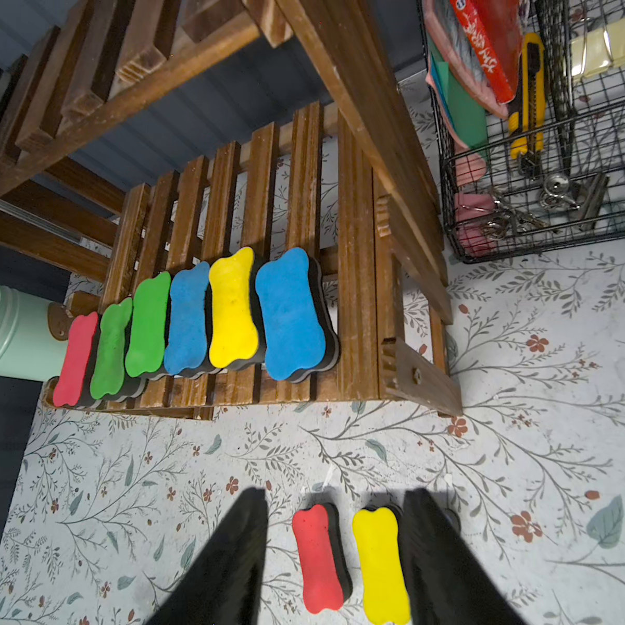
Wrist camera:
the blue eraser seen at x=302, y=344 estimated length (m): 0.073
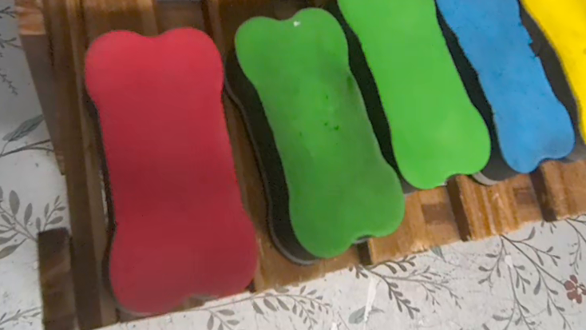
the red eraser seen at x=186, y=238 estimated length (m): 0.065
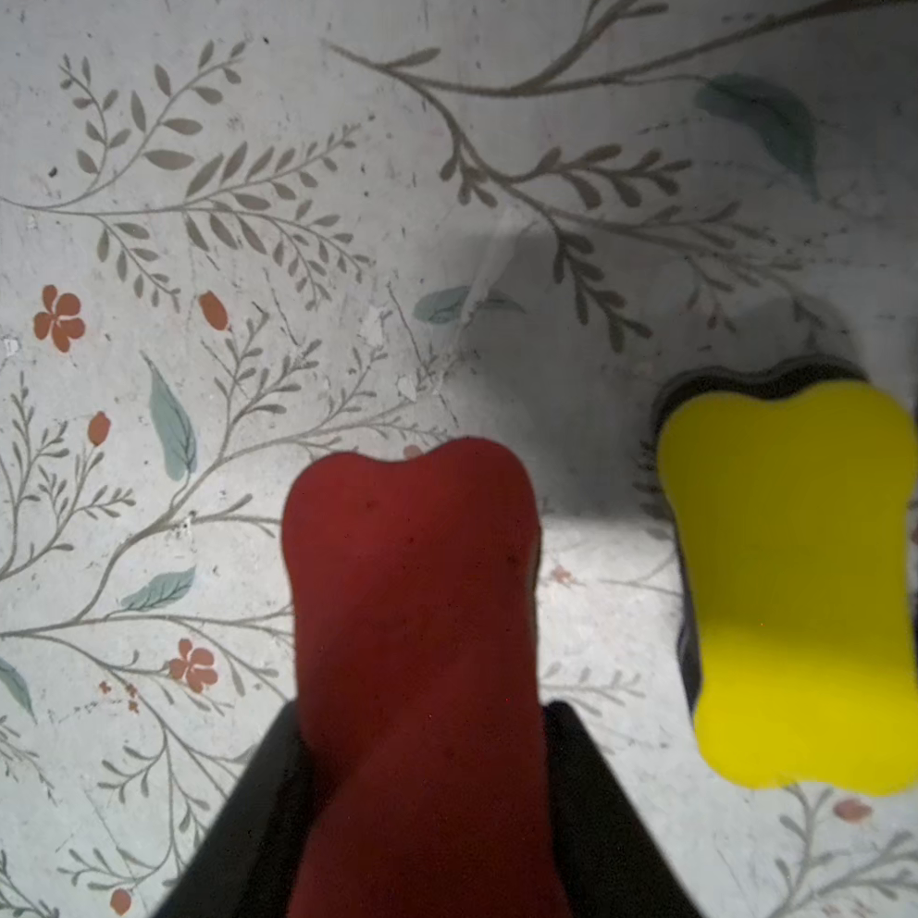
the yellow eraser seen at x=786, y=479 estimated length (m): 0.067
